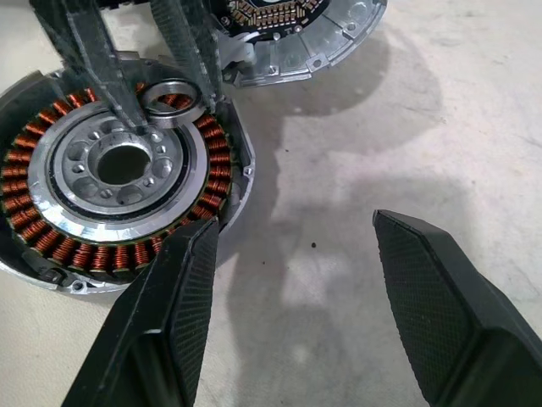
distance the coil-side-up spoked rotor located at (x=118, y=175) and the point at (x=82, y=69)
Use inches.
1.6 in.
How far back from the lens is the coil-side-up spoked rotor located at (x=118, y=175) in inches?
5.0 in.
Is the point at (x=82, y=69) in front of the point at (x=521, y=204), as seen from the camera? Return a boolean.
True
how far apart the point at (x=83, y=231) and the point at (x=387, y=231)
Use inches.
3.8 in.
